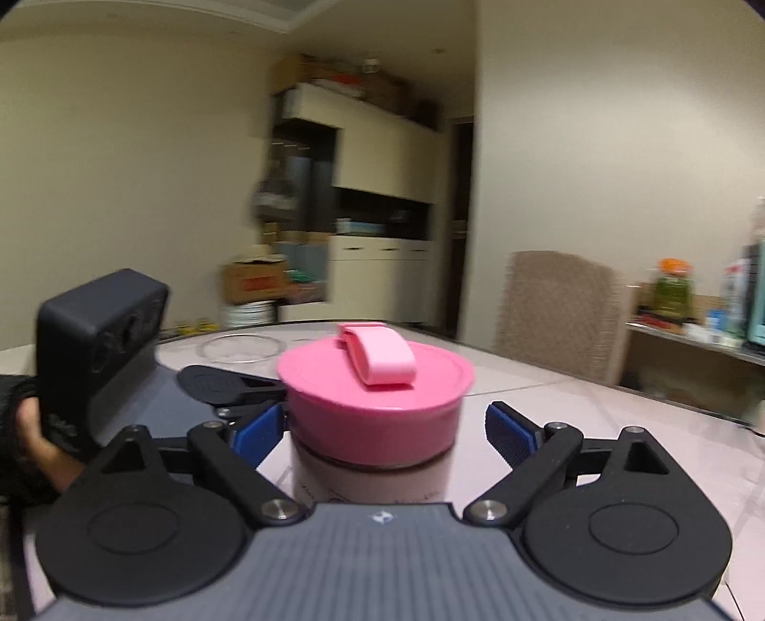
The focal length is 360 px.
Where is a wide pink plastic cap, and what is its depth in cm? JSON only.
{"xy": [373, 397], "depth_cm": 13.5}
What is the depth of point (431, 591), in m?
0.04
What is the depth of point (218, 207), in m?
2.14
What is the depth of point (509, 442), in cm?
11.4
